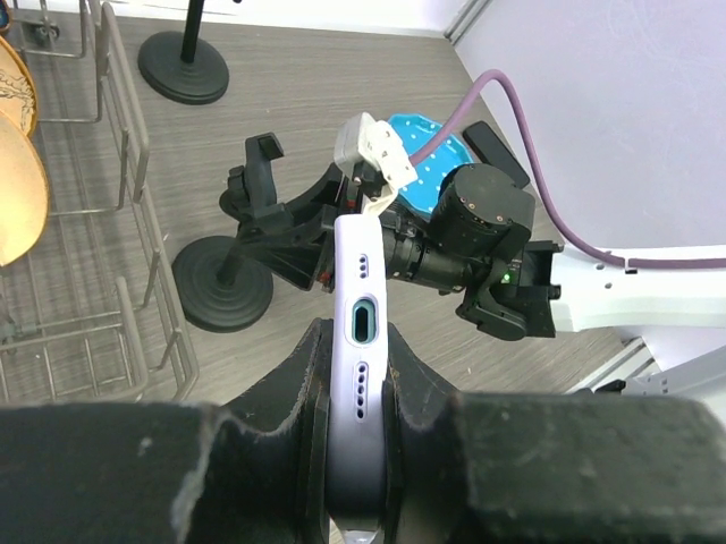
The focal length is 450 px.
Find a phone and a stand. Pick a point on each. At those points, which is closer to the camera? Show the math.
Phone: pixel (356, 444), depth ≈ 8.7 cm
Stand: pixel (179, 65), depth ≈ 56.4 cm
Comparison: 8.7 < 56.4
Closer to the camera: phone
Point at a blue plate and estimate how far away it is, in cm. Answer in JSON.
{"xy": [414, 129], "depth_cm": 73.7}
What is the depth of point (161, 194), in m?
0.51
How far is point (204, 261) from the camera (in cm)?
48.2
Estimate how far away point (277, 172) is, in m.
0.59
